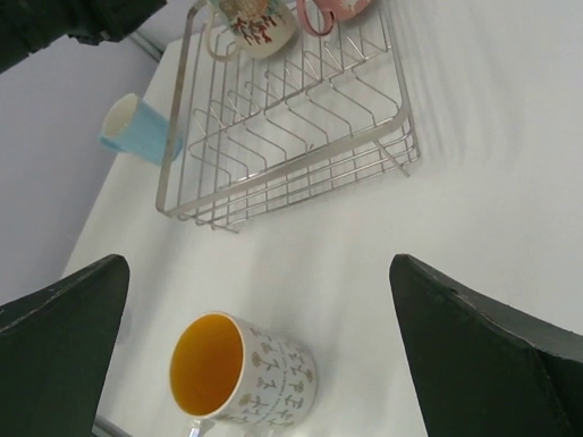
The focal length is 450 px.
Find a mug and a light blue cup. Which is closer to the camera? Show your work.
Mug: at (219, 376), depth ≈ 42.4 cm
Light blue cup: at (136, 129), depth ≈ 68.7 cm
Depths: 42.4 < 68.7
Closer: mug
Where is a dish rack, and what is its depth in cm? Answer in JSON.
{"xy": [300, 124], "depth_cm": 60.5}
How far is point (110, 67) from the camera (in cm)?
94.5
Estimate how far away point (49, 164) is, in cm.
85.1
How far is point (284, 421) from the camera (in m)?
0.404
